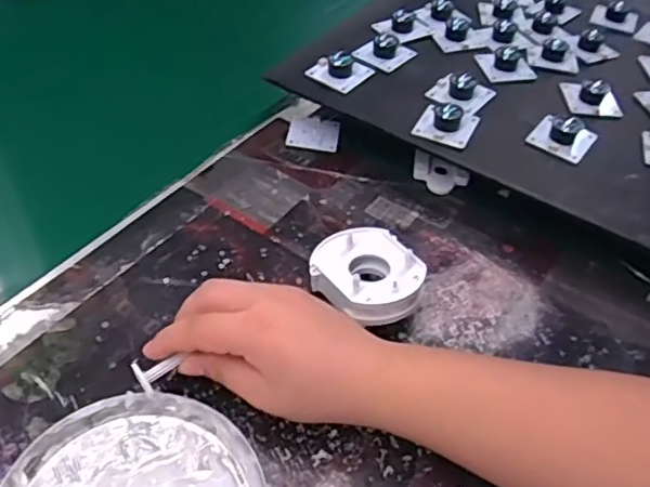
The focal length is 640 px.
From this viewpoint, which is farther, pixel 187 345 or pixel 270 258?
pixel 270 258

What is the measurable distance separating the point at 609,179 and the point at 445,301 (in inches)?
6.32

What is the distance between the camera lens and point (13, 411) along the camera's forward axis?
13.83 inches

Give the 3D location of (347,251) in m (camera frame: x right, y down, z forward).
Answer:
(0.014, 0.005, 0.410)

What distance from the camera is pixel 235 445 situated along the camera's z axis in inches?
13.43

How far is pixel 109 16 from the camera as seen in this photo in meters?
0.750

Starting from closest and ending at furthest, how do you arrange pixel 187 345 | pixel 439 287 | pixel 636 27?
pixel 187 345, pixel 439 287, pixel 636 27

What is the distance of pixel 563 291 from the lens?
43.9 cm

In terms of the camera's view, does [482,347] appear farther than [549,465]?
Yes

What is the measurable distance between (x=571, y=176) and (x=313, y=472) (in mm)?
284

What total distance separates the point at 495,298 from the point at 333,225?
0.412 ft

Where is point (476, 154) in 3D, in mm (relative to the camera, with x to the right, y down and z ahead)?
(112, -66, 473)

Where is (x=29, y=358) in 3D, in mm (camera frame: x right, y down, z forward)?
(-173, 68, 374)

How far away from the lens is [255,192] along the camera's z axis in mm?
490

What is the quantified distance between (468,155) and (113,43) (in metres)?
0.496

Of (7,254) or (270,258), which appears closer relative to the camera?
(270,258)

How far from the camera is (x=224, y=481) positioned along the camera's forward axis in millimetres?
327

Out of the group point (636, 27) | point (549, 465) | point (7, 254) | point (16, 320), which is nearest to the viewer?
point (549, 465)

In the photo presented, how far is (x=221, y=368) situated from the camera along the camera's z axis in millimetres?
338

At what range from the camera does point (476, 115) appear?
0.504 metres

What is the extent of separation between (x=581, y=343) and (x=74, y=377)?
0.311m

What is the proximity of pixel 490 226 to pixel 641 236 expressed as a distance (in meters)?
0.103

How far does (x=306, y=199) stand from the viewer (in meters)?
0.487
